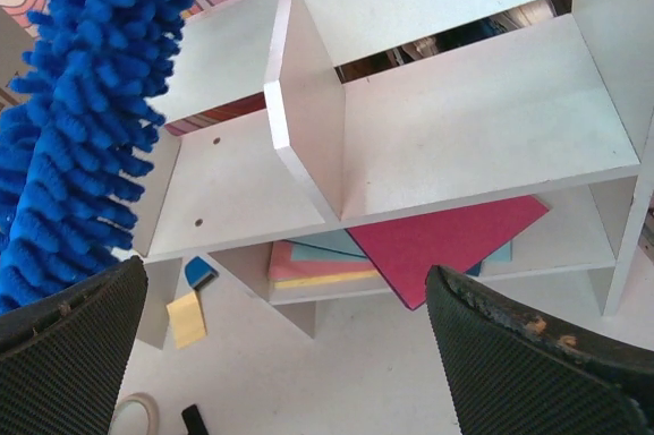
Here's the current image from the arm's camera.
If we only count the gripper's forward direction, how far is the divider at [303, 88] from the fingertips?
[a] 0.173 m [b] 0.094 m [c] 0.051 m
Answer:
a
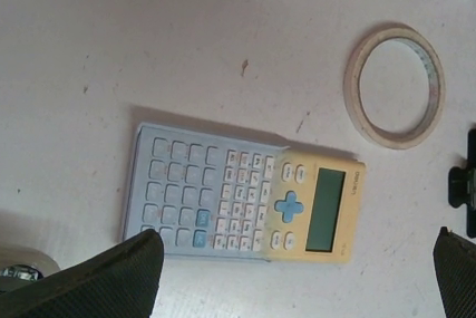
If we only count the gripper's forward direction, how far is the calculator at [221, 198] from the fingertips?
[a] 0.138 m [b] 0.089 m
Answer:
b
